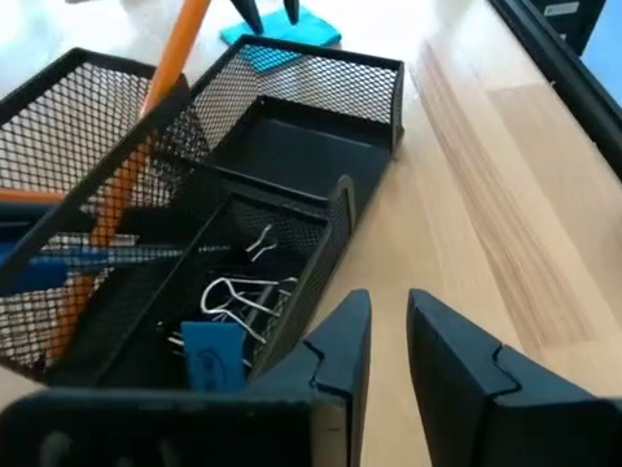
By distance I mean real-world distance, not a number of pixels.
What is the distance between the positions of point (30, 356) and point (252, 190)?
0.126 meters

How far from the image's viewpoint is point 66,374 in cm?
18.6

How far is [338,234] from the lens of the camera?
0.681 feet

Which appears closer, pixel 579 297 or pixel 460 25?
pixel 579 297

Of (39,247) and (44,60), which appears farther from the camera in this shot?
(44,60)

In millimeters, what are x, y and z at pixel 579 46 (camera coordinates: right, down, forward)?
(376, -262, 557)

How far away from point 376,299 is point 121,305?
122 mm

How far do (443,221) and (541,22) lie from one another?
220 millimetres

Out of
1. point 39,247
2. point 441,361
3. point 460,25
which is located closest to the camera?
point 441,361

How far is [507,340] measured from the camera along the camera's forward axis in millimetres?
184

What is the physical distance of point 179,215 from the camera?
222 millimetres

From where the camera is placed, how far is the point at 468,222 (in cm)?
22.5

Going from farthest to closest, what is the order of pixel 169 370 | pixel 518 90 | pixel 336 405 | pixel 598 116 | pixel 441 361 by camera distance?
pixel 518 90 → pixel 598 116 → pixel 169 370 → pixel 441 361 → pixel 336 405

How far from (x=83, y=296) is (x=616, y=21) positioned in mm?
2231

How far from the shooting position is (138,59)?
1.179ft

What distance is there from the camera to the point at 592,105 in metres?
0.260

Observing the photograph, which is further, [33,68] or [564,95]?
[33,68]

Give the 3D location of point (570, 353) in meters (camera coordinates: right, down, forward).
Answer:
(0.116, 0.054, 0.177)

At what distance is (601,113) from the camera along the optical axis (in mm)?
255

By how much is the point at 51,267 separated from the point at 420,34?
31.1 cm

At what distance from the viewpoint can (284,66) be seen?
308 millimetres

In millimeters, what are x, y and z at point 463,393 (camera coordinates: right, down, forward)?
(24, 26, 65)

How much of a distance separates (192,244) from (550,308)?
17.8cm
